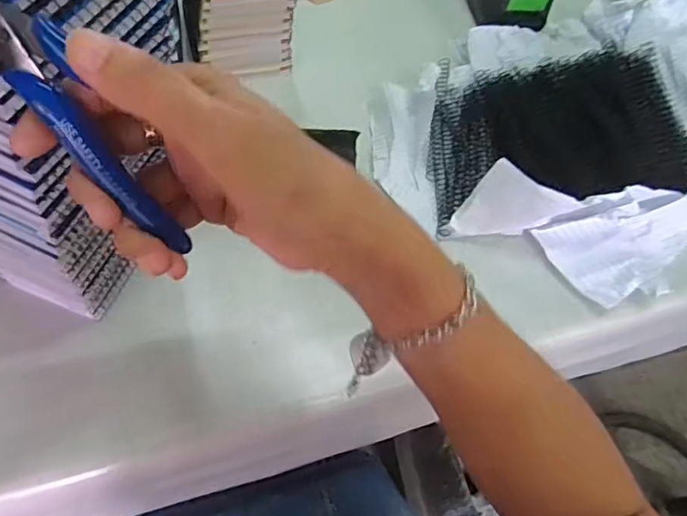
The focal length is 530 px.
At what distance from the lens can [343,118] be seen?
1.765ft

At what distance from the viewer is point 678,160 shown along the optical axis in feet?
1.593

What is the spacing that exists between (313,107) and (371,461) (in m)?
0.372

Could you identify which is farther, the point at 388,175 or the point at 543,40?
the point at 543,40

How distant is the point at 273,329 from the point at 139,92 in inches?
10.64

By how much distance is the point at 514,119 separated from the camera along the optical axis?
540mm

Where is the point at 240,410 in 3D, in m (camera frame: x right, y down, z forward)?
(-0.080, 0.115, 0.402)

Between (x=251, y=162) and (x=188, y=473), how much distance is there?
0.959ft

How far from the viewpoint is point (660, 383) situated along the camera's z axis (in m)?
1.350

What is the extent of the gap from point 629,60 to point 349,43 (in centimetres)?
27.6

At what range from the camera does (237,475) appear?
0.398m

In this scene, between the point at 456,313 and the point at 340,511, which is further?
the point at 340,511

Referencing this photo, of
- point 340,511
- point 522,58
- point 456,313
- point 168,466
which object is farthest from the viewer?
point 522,58

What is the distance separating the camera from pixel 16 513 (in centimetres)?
33.2

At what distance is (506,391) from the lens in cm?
25.1

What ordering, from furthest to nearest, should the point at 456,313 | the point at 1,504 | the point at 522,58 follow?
the point at 522,58 → the point at 1,504 → the point at 456,313

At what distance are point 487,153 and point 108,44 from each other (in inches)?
16.25

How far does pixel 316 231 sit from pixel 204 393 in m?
0.248

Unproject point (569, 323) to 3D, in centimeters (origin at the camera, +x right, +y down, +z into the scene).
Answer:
(17.7, 5.1, 45.4)

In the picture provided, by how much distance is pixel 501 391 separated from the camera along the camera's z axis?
25.0 centimetres

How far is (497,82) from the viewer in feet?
1.823

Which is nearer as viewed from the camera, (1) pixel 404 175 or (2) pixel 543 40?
(1) pixel 404 175

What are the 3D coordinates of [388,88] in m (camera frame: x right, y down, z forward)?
(0.042, -0.172, 0.535)
